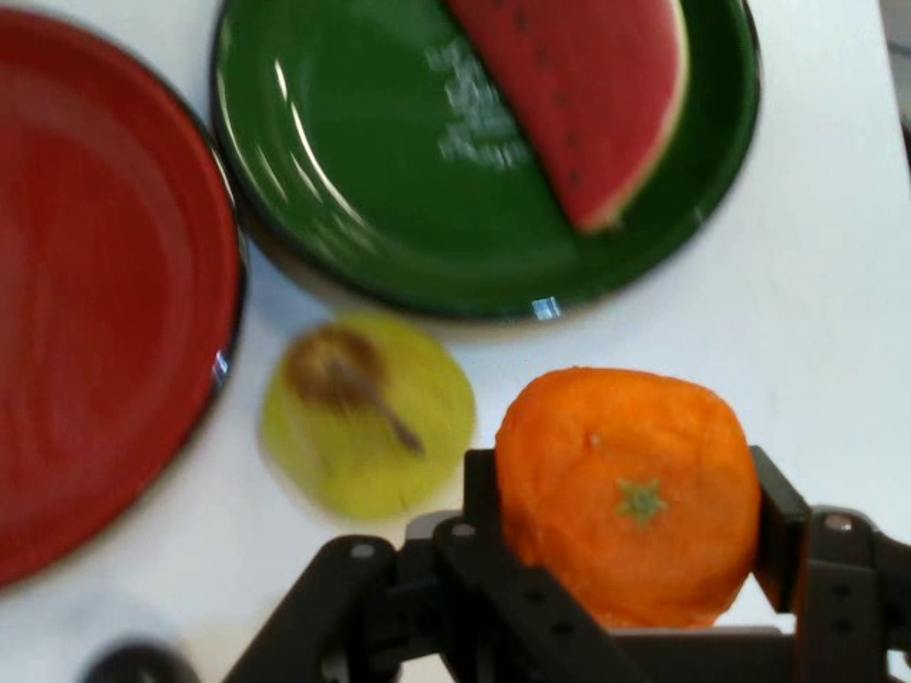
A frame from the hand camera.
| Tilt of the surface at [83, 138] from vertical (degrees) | 65 |
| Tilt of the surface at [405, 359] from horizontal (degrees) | 57 |
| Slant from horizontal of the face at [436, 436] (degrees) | 48 |
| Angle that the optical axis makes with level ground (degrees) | 77 |
